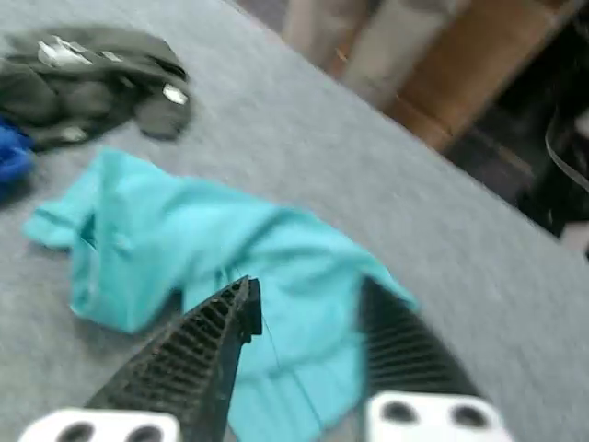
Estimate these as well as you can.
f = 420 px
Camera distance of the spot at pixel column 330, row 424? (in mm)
328mm
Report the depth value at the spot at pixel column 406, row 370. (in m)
0.087m
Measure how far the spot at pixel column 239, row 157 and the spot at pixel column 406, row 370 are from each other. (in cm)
34.5cm
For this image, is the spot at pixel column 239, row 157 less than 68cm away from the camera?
yes
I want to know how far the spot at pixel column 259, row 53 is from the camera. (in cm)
47.2cm
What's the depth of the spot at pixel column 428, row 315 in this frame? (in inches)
14.6in
